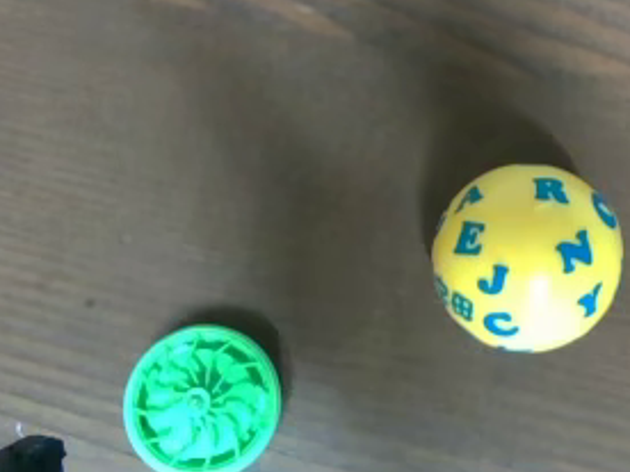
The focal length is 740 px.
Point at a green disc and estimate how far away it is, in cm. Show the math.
Location: (202, 400)
Endpoints: (134, 370), (271, 438)
Span in the image = sqrt((271 - 134)^2 + (438 - 370)^2) = 153 px
Physical span: about 5.2 cm
Depth = focal length * physical span / span in the image = 740 * 5.2 / 153 = 25.2 cm
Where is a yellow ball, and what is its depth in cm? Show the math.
Location: (526, 247)
Endpoints: (432, 258), (622, 258)
Span in the image = 622 - 432 = 190 px
Physical span: about 6.2 cm
Depth = focal length * physical span / span in the image = 740 * 6.2 / 190 = 24.1 cm
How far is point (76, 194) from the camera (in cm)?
28.6
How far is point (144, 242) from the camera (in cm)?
28.4
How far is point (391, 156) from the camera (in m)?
0.30
